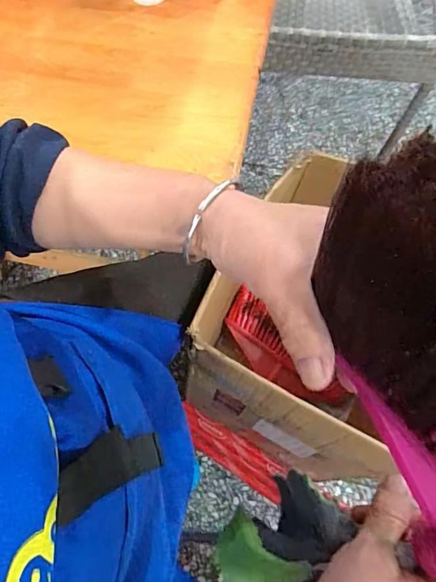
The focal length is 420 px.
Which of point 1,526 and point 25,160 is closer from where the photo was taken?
point 1,526

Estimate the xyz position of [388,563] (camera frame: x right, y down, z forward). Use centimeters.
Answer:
(9.1, 15.3, 28.0)

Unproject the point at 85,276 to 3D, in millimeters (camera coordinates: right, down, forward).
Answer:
(-198, -24, 584)

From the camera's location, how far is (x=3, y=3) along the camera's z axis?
0.53 meters

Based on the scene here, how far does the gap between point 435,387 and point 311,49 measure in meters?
0.97

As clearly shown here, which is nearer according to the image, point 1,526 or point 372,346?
point 1,526

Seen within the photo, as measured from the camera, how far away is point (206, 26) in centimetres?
53.5

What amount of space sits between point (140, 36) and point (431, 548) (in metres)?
0.58

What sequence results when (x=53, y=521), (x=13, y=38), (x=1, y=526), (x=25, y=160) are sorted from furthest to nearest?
(x=13, y=38) > (x=25, y=160) > (x=53, y=521) > (x=1, y=526)

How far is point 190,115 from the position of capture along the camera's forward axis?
0.48 metres

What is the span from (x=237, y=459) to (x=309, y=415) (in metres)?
0.44

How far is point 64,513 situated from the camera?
0.857 feet

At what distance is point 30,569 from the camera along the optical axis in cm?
18.5

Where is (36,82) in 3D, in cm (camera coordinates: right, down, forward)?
(-22.8, -26.0, 47.1)

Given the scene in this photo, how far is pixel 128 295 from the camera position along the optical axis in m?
0.58

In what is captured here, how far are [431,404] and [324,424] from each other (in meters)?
0.38

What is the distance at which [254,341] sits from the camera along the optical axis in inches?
39.06

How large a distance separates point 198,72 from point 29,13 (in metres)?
0.27

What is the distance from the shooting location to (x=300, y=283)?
0.22 metres

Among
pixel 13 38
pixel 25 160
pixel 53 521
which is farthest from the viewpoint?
pixel 13 38

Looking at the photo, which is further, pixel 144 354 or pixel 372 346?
pixel 144 354

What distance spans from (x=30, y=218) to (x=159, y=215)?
10.1 centimetres

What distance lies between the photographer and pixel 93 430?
1.062 ft
